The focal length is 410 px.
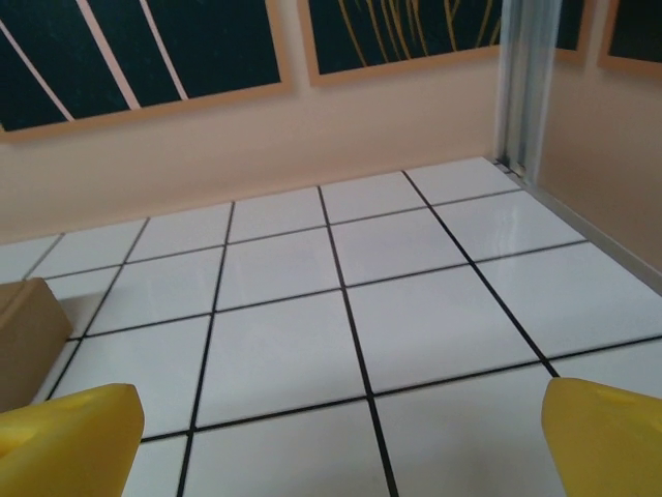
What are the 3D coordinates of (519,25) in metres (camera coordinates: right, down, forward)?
(0.203, -0.245, 0.435)

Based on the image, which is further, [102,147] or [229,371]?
[102,147]

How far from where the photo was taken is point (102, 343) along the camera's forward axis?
0.969 feet

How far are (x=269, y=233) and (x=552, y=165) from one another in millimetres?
326

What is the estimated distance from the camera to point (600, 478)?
0.242 ft

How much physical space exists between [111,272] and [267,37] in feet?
0.937

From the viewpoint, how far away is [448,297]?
0.284 metres

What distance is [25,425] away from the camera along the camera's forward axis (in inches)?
2.83

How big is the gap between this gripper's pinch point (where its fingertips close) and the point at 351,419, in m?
0.133

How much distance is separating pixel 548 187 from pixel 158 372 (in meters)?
0.448

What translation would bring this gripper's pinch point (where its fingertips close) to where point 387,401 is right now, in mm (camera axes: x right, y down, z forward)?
(29, 46, 128)

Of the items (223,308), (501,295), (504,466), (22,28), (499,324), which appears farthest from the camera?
(22,28)

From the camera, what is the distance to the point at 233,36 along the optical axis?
423 mm

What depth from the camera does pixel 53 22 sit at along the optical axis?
39.9 cm

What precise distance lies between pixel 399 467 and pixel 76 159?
0.474 meters

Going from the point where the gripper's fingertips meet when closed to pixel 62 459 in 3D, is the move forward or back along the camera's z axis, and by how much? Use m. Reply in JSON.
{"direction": "back", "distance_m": 0.024}

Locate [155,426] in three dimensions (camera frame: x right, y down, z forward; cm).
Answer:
(-9.9, 9.7, 22.8)

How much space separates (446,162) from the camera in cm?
51.7

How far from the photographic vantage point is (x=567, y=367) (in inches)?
8.75

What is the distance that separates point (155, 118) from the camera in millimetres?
454

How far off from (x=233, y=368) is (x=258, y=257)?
0.417ft

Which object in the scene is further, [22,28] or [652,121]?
[22,28]

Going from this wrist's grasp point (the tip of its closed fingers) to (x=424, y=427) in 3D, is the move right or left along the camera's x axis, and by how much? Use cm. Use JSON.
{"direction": "right", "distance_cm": 4.5}

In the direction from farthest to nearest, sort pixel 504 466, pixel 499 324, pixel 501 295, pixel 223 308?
pixel 223 308 > pixel 501 295 > pixel 499 324 > pixel 504 466

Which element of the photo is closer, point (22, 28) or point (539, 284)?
point (539, 284)

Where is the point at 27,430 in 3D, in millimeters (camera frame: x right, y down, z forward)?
(-53, 31, 71)

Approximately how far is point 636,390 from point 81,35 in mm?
537
